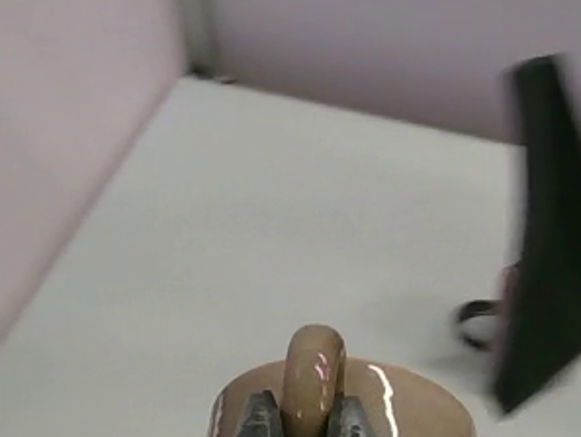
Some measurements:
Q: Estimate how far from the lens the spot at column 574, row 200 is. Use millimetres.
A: Somewhere near 266 mm.
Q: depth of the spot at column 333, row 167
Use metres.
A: Looks like 0.822 m.
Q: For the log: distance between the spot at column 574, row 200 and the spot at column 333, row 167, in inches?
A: I'd say 22.1 in.
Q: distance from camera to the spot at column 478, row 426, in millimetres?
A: I'd estimate 612 mm.
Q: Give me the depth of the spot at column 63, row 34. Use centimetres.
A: About 71.8 cm.
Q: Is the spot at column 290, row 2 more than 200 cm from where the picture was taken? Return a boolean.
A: false
